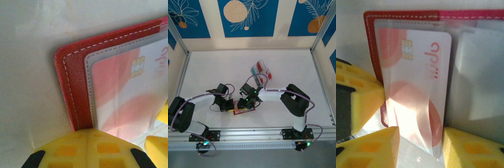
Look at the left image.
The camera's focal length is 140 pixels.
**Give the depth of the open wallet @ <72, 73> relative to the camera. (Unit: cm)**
6.0 cm

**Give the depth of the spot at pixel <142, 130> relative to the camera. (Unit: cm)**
12.0 cm

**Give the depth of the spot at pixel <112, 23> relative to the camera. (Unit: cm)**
6.0 cm

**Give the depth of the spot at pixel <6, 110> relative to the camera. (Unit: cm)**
5.7 cm

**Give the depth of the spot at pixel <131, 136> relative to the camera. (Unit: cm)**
11.8 cm

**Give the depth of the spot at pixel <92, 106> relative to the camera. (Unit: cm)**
7.5 cm

